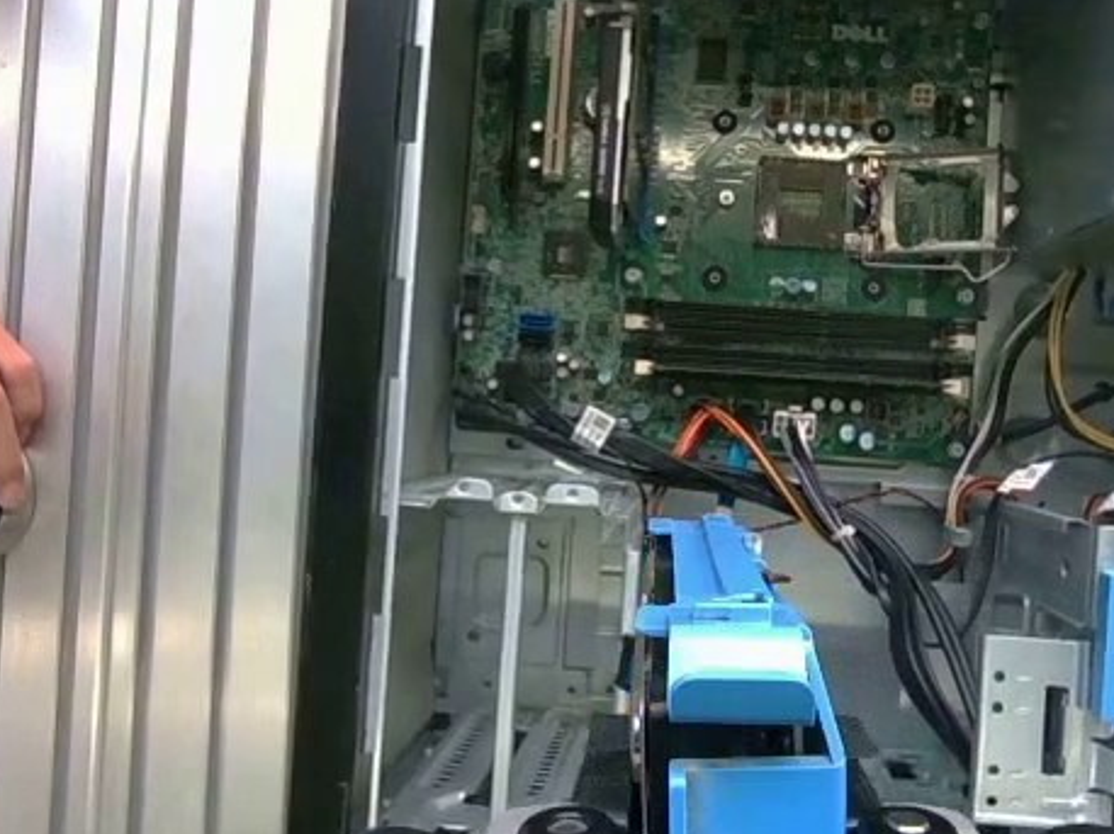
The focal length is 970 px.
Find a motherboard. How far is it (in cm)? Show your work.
Pixel: (738, 195)
Edges: (472, 166), (1000, 220)
Apparent size = √((1000 − 472)² + (220 − 166)²) = 531 px
Actual size ≈ 24.5 cm
Depth = focal length × actual size ÷ apparent size = 970 × 24.5 ÷ 531 = 44.8 cm
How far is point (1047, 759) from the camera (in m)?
0.305
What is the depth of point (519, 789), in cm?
36.1
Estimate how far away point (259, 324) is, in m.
0.484
